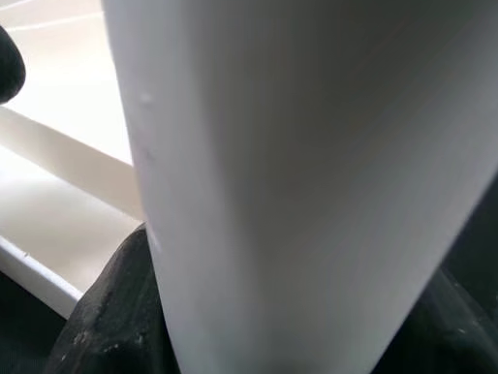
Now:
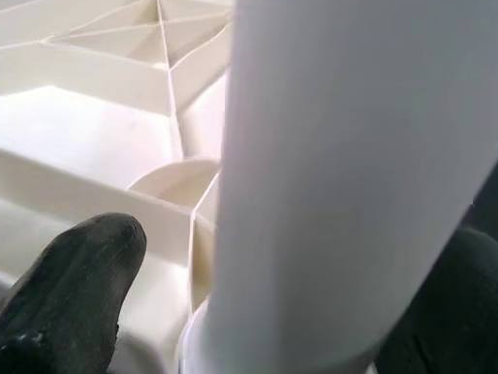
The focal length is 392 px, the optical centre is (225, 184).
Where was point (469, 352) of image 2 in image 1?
on the gripper
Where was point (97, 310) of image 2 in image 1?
on the gripper
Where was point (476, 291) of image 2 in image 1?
on the gripper
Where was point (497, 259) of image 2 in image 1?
on the gripper
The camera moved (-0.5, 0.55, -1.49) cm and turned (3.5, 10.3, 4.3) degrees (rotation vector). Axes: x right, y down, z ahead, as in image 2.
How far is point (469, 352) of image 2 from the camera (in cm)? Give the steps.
In image 1: it moves with the camera, so can't triangulate
Depth by eye ≈ 6.4 cm
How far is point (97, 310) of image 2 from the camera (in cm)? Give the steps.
In image 1: it moves with the camera, so can't triangulate
Depth by eye ≈ 6.7 cm
